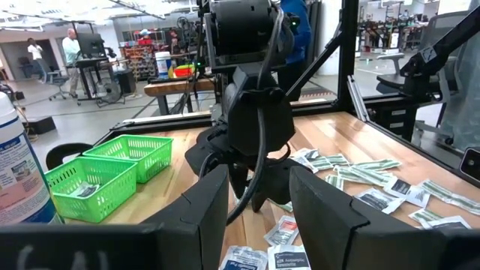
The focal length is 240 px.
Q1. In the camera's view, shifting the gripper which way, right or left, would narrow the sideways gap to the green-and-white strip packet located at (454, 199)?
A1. right

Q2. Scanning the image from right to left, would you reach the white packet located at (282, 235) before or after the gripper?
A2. before

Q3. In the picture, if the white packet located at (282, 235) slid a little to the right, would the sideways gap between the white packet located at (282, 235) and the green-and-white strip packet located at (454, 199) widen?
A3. no

